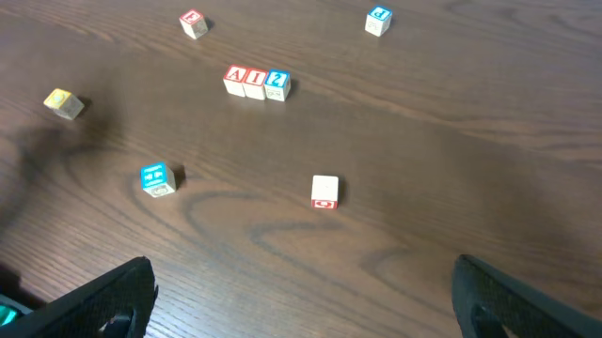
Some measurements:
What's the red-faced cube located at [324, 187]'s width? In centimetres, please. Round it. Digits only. 3
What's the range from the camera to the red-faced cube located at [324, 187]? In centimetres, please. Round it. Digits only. 36
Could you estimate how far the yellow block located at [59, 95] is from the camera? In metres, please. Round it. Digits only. 0.44
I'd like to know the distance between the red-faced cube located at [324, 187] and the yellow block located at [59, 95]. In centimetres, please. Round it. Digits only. 41
